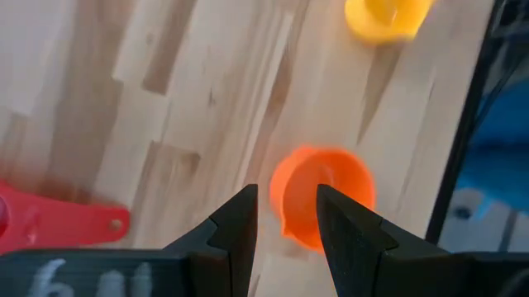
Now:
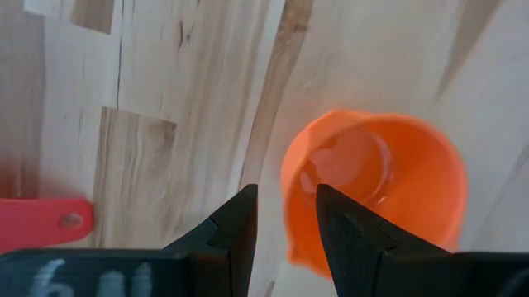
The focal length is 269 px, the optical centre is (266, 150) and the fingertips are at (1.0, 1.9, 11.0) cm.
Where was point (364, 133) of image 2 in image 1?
[320, 163]
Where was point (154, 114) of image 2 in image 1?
[187, 147]
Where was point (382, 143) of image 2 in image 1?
[330, 169]
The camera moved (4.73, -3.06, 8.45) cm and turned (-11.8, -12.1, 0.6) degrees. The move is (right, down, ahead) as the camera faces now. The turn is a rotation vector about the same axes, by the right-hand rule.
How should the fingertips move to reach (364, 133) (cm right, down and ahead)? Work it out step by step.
Match in image 1: (320, 163)
Lens distortion: small
With the camera's turn undone = (320, 163) rotated by (11.8, 12.1, -0.6) degrees = (384, 105)
Parallax in y = 105 - 133 = -28 px
Pixels from centre = 105 - 150 = -45 px
Depth = (focal length * move down - pixels from centre * move ahead) / parallax = (269 * (-3.06) - (-45) * 8.45) / (-28) = (-823.14 - (-380.25)) / (-28) = -442.89 / (-28) = 15.8 cm
Right of the camera = (x - centre x) * depth / focal length = (364 - 266) * 15.8 / 269 = 5.8 cm
Down from the camera = (y - centre y) * depth / focal length = (133 - 150) * 15.8 / 269 = -1.0 cm
Offset = (right, down, depth) - fingertips = (5.8, -1.0, 15.8) - (1.0, 1.9, 11.0) = (4.8, -2.9, 4.8) cm
Between the fingers? no
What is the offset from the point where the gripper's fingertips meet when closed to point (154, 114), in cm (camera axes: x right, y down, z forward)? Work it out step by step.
Match in image 1: (187, 147)
Lens distortion: small
With the camera's turn undone = (187, 147) rotated by (11.8, 12.1, -0.6) degrees = (245, 92)
Parallax in x = 245 - 154 = 91 px
Pixels from centre = 245 - 266 = -21 px
Depth = (focal length * move right - pixels from centre * move ahead) / parallax = (269 * 4.73 - (-21) * 8.45) / 91 = (1272.37 - (-177.45)) / 91 = 1449.82 / 91 = 15.9 cm
Right of the camera = (x - centre x) * depth / focal length = (154 - 266) * 15.9 / 269 = -6.6 cm
Down from the camera = (y - centre y) * depth / focal length = (114 - 150) * 15.9 / 269 = -2.1 cm
Offset = (right, down, depth) - fingertips = (-6.6, -2.1, 15.9) - (1.0, 1.9, 11.0) = (-7.6, -4.0, 4.9) cm
Between the fingers? no
